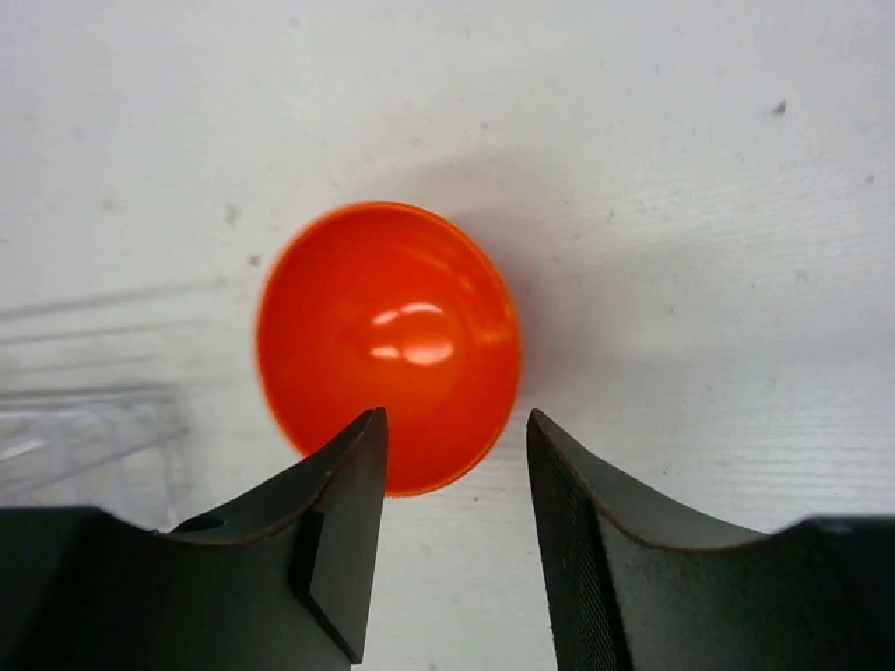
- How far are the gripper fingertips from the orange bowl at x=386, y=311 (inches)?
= 3.8
